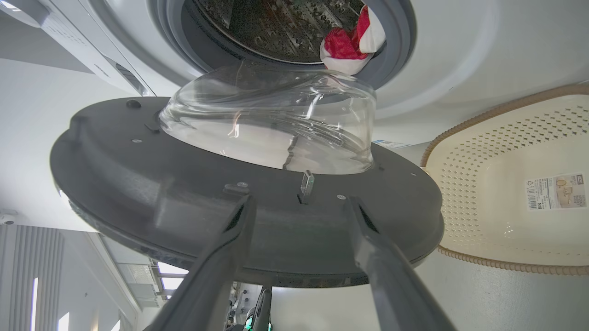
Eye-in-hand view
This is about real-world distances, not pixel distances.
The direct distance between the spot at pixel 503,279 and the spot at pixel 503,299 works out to 4.2 centimetres.
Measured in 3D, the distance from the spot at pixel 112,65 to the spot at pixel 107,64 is 0.9 centimetres.
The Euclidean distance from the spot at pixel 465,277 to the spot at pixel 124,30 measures 81.2 centimetres.
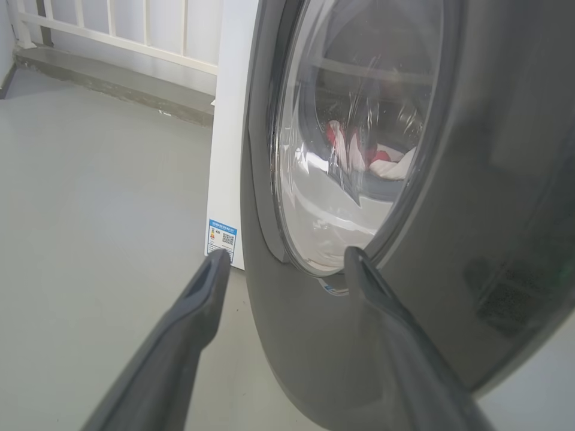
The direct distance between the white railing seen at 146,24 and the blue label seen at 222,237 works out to 116.8 centimetres.
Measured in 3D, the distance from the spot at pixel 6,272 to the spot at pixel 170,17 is 116.6 centimetres.
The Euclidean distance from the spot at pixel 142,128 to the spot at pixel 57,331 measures 97.6 centimetres.
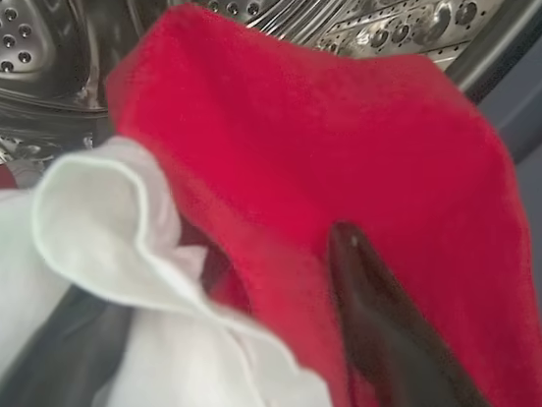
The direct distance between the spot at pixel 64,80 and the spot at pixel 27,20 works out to 5.2 centimetres.
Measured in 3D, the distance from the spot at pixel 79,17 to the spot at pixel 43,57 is 4.5 centimetres.
